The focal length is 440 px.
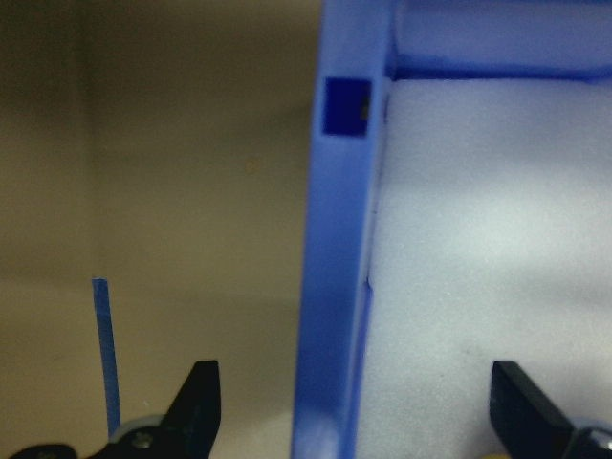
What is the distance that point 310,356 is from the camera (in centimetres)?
9.2

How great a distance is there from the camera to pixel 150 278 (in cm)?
24.7

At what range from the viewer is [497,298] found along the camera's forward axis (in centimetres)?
20.3

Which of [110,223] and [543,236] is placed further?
[110,223]

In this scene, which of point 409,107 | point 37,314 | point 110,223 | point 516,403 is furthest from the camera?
point 37,314

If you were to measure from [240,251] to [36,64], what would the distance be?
0.472 ft

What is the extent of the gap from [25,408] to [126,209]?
0.159 m

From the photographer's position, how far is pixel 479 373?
21.2cm

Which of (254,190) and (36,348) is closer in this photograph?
(254,190)

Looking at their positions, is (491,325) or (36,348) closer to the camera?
(491,325)

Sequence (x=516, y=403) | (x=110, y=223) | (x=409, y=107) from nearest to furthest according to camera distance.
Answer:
(x=516, y=403) < (x=409, y=107) < (x=110, y=223)

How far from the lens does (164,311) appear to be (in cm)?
25.0

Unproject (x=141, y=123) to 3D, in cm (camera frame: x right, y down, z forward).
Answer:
(-8.7, -5.5, 22.8)

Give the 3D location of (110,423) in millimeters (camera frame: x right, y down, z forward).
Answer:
(-125, 121, 276)

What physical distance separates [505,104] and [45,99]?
0.228 meters

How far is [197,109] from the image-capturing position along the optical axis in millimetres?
221

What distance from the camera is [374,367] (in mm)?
220

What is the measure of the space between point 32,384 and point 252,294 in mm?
164

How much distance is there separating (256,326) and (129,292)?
7.6 cm

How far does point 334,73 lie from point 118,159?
0.621ft

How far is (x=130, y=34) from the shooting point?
0.716 ft

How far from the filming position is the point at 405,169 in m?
0.199

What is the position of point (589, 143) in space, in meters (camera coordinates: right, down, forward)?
(0.116, -0.036, 0.184)
